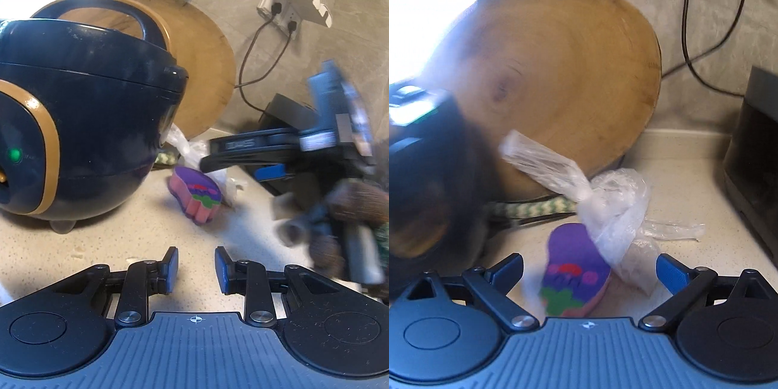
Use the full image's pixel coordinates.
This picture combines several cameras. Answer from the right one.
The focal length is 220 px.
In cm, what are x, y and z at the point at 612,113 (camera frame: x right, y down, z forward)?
(3.2, -9.2, 23.9)

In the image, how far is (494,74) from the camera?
0.230 metres

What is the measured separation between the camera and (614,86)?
22.7cm

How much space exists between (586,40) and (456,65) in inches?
6.98

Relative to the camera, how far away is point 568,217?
11.12 inches

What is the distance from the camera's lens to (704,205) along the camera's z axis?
303 mm

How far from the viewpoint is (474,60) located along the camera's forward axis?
8.87 inches

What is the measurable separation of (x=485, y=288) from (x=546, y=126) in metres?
0.210

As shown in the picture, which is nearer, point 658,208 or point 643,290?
point 643,290

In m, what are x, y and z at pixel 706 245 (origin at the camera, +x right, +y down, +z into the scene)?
(0.158, 0.064, 0.250)

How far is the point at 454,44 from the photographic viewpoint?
21.8 centimetres

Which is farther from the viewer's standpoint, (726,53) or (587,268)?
(726,53)

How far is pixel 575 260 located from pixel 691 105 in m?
0.359

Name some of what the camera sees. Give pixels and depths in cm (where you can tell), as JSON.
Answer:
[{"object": "purple sponge", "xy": [576, 272], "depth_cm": 19.4}, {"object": "knotted plastic bag", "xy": [613, 209]}]

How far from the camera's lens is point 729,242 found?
0.824 ft

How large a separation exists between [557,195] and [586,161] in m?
0.058

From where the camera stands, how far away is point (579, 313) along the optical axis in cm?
16.7
